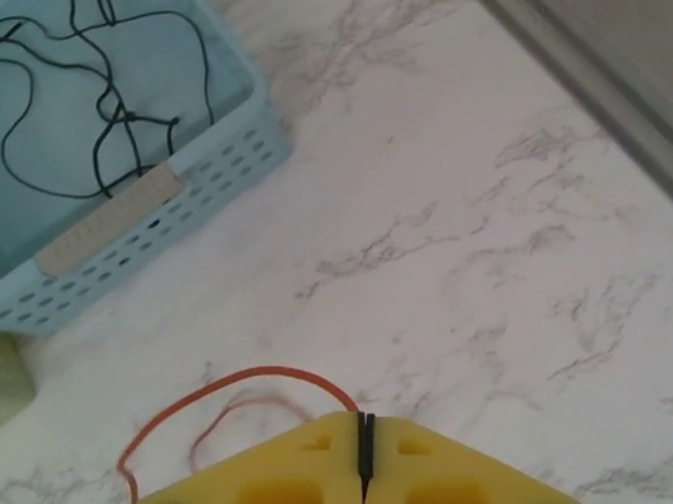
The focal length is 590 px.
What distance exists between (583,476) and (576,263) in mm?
108

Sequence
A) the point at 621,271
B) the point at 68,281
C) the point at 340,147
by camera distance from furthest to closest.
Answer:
the point at 340,147
the point at 68,281
the point at 621,271

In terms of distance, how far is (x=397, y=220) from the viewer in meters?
0.34

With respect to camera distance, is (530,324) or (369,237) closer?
(530,324)

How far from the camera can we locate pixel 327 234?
1.148ft

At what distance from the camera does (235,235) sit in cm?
36.3

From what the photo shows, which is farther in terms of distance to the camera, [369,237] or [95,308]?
[95,308]

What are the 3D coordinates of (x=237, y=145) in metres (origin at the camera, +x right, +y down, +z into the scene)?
(-0.052, -0.057, 0.310)

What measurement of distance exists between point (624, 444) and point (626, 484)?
18mm

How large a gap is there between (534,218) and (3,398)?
0.31 m

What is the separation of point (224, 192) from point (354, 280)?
93 millimetres

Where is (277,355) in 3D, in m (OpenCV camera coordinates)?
(-0.033, 0.059, 0.338)

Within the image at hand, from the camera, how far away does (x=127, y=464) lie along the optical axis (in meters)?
0.34

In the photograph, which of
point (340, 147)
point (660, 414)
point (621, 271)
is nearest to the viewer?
point (660, 414)

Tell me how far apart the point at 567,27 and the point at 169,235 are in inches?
11.07

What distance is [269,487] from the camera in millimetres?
74

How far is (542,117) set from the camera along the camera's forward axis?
1.114 ft

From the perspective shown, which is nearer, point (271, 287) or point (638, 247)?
point (638, 247)

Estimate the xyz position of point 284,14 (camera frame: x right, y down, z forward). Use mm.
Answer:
(-36, -166, 399)

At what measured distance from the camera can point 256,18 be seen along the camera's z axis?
0.40 m

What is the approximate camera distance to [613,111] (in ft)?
1.10

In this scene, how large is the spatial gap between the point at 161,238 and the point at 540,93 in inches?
9.58

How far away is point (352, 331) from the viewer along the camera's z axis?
0.33 meters
